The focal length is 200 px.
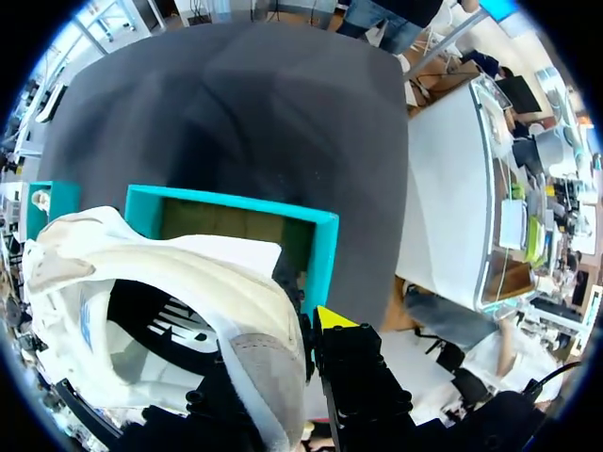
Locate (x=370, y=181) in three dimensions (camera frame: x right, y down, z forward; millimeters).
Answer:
(173, -121, 456)

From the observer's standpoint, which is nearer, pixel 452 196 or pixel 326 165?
pixel 326 165

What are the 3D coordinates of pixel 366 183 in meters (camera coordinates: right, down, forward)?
(0.162, -0.115, 0.454)

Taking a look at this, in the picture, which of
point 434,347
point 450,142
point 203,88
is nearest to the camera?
point 203,88

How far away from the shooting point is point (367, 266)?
1.537ft

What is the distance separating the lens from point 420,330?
140.9 centimetres

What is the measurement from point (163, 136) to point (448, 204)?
1.134 m

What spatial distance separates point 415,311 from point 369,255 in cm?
119.6

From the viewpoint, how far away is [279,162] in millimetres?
422

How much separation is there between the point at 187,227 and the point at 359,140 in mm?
457

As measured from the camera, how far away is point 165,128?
0.373m

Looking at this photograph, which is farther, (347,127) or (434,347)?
(434,347)

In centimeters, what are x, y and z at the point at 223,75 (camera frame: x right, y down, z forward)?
(-20.3, -41.2, 38.3)

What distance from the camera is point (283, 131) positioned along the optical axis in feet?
1.372

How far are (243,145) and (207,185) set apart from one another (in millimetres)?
121

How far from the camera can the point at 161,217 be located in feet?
1.256

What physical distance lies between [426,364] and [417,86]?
7.687 ft

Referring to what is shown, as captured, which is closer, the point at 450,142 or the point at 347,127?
the point at 347,127

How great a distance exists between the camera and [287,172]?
1.398 feet

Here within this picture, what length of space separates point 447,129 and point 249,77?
96.4 cm

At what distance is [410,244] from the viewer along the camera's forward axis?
1.057 m

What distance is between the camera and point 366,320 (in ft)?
1.570

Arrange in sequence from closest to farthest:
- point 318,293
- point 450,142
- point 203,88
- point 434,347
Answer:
point 318,293 < point 203,88 < point 450,142 < point 434,347
